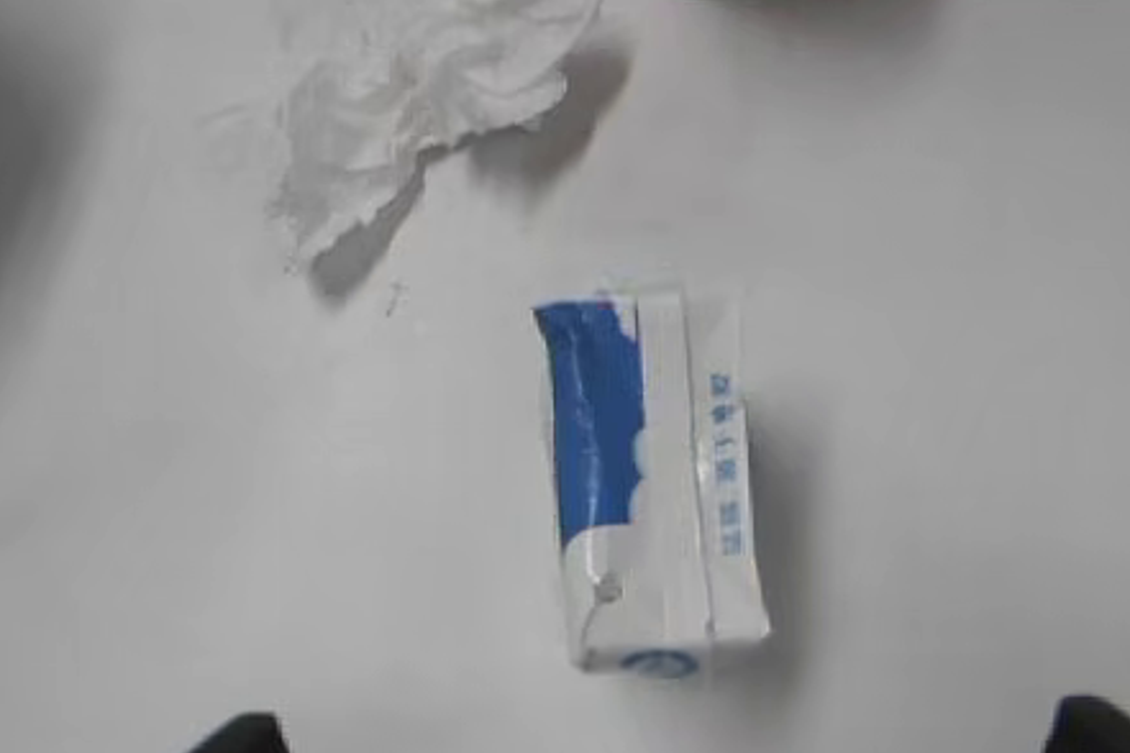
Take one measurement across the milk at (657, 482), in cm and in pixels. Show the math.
Physical size ≈ 3.4 cm
Opposite edges: (553, 494), (749, 473)
Size in pixels = sqrt((749 - 553)^2 + (494 - 473)^2) = 197 px
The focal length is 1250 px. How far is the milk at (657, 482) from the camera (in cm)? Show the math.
Depth = focal length * physical size / size in pixels = 1250 * 3.4 / 197 = 21.6 cm
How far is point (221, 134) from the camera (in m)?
0.312
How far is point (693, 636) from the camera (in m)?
0.210
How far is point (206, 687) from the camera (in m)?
0.306
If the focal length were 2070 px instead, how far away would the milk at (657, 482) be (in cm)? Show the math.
Depth = focal length * physical size / size in pixels = 2070 * 3.4 / 197 = 35.7 cm
